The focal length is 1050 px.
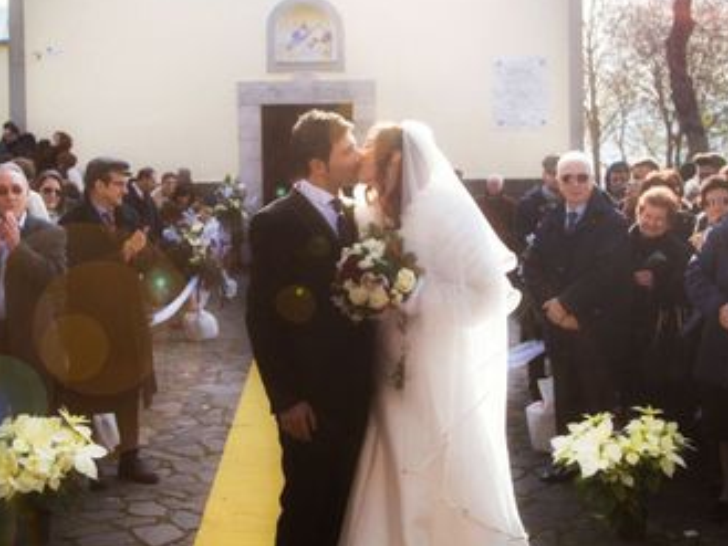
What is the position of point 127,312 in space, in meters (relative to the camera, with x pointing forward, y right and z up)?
(7.01, -1.58, -0.26)

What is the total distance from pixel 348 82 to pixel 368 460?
14360mm

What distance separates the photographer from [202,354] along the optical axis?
11316 millimetres

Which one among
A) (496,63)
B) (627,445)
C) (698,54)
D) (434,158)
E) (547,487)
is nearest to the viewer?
(434,158)

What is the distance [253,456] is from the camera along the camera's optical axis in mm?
7625

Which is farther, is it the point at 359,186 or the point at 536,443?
the point at 536,443

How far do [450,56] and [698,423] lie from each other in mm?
12039

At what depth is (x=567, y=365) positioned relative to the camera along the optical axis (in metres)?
7.07

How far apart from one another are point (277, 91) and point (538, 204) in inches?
289

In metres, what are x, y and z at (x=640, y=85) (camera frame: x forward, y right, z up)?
(41.70, 10.96, 7.47)

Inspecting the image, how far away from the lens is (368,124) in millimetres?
18154

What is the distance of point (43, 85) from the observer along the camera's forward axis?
1823cm

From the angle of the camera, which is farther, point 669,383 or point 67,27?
point 67,27

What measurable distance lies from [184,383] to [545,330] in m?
3.98

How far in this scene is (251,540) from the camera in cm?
601

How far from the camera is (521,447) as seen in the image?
783 centimetres

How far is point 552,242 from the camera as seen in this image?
7433 millimetres

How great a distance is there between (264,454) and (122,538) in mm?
1768

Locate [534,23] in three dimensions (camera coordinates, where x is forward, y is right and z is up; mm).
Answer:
(18290, 2984, 4384)

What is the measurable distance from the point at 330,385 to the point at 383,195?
872 millimetres

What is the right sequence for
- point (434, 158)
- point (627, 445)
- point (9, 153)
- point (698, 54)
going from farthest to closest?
point (698, 54)
point (9, 153)
point (627, 445)
point (434, 158)

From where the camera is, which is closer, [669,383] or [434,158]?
[434,158]

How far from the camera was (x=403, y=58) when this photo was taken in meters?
18.4
